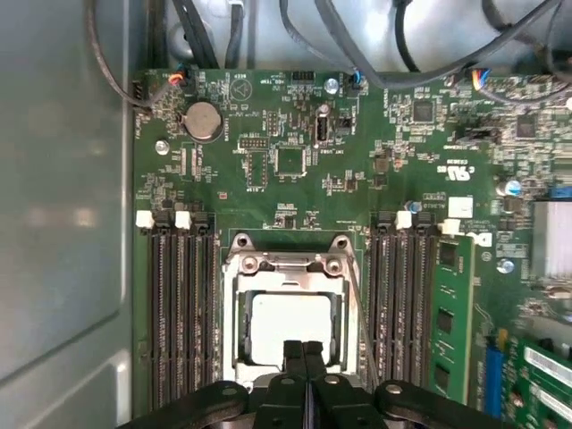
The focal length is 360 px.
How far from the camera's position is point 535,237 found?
194 mm

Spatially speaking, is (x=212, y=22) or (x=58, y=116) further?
(x=212, y=22)

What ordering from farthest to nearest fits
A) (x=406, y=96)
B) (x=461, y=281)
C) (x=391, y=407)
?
1. (x=406, y=96)
2. (x=461, y=281)
3. (x=391, y=407)

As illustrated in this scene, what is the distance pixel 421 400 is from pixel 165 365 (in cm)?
15.0

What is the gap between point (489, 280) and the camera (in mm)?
199

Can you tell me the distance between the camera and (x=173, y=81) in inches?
6.99

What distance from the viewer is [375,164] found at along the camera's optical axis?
19.6 cm

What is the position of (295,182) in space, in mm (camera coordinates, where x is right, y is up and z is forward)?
(6, 20, 199)

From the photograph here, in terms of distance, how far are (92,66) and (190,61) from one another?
0.065m

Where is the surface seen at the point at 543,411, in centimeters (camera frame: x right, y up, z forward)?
(11.8, -8.8, 15.9)

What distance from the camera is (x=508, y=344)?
0.607 feet

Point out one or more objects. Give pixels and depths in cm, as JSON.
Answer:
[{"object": "cpu cover", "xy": [239, 313], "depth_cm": 20.0}]

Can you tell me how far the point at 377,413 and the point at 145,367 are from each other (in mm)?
157

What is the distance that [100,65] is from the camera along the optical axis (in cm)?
16.1

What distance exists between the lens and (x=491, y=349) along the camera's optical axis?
7.67 inches

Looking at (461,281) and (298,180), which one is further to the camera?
(298,180)

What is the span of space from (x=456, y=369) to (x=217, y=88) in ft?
0.633

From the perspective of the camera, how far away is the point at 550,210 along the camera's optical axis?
187mm
